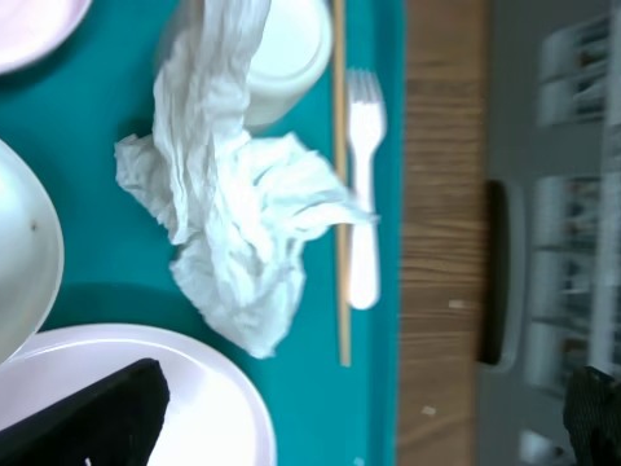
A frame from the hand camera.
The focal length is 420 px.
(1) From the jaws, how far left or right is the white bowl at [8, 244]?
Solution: Left by 0.168m.
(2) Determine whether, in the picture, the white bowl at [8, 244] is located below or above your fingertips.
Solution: Above.
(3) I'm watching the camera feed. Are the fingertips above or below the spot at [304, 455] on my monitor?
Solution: Above.
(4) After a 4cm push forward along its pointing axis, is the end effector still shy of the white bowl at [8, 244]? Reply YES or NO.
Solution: YES.
